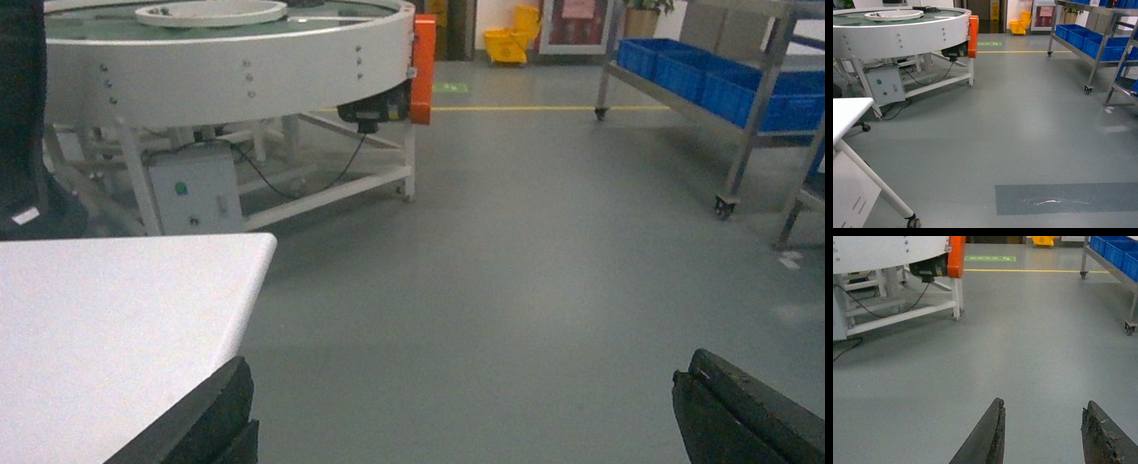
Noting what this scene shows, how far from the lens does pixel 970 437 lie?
7.9 cm

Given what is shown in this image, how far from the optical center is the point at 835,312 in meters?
1.862

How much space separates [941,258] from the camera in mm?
2147

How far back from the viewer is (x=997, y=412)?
89 mm

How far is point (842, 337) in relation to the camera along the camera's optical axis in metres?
1.957

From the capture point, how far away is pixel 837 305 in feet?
6.058

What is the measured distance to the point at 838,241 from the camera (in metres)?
1.627

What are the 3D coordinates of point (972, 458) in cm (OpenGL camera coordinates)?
(-0.3, -2.7, -7.3)

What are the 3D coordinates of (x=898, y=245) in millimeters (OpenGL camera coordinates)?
(-517, 629, -1782)

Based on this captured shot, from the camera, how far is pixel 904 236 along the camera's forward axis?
1.792 m

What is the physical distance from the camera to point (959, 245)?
6.997 ft
